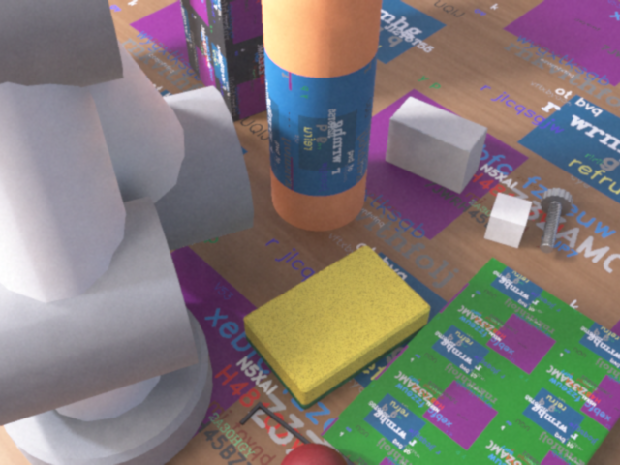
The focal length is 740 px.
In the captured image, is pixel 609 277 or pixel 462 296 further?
pixel 609 277

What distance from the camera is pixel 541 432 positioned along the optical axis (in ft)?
1.485

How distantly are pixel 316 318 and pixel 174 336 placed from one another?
0.134 meters

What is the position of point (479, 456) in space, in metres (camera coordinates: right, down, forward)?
(0.101, 0.134, 0.442)

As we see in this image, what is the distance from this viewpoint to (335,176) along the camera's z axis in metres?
0.540

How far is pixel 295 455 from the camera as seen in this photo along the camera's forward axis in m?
0.422

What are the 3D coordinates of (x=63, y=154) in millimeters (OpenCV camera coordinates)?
(-113, -36, 339)

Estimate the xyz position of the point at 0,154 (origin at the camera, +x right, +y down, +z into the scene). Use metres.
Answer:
(-0.136, -0.034, 0.325)

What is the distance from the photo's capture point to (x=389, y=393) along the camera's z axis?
1.539 ft

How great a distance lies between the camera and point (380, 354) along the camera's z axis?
500 mm

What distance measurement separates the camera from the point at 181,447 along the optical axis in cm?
46.0

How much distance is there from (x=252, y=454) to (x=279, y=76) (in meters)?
0.243

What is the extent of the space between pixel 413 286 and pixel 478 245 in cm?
6.7

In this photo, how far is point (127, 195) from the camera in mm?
434

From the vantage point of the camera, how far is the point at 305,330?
492 millimetres

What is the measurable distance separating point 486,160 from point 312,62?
0.771 ft

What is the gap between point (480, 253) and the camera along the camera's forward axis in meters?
0.570

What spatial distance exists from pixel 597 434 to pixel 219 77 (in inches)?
16.25

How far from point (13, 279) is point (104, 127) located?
88 mm
